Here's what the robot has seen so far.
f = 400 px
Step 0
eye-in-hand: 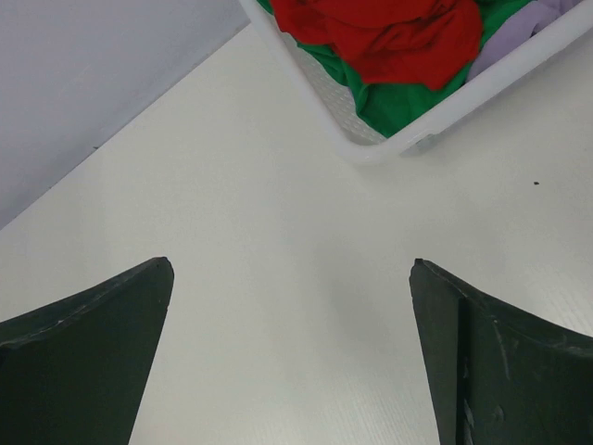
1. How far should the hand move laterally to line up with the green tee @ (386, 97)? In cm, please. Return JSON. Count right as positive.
{"right_cm": 7.5}
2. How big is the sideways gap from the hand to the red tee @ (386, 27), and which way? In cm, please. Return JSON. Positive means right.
{"right_cm": 6.5}
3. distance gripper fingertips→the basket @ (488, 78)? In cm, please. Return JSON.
{"estimate_cm": 19.1}
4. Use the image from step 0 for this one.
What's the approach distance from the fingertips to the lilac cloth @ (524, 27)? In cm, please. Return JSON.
{"estimate_cm": 18.4}
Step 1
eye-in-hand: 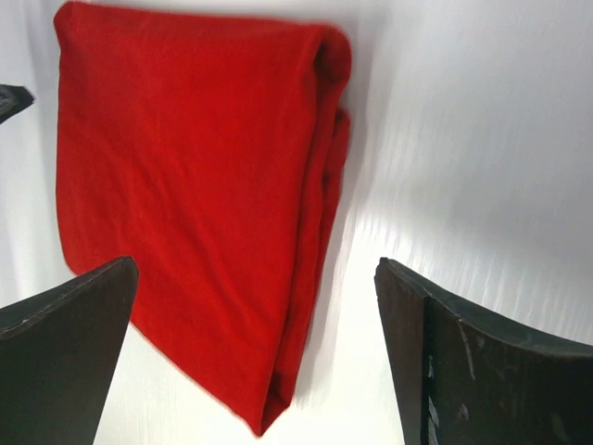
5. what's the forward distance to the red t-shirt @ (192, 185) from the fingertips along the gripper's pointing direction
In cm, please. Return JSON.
{"estimate_cm": 8.8}
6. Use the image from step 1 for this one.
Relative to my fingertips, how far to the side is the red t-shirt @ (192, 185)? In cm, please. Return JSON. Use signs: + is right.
{"right_cm": -3.9}
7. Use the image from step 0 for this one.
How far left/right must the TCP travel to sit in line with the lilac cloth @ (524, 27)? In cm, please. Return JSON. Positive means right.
{"right_cm": 15.4}
